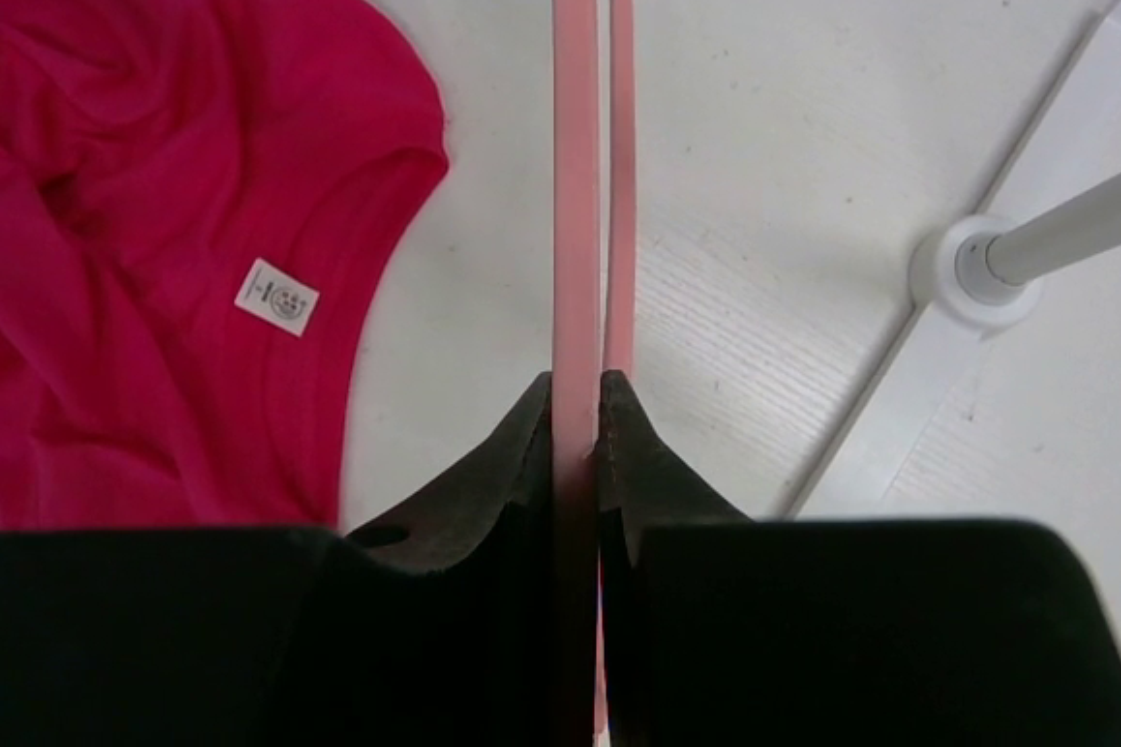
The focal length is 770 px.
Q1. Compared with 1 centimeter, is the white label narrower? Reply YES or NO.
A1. NO

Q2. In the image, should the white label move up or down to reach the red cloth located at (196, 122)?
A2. up

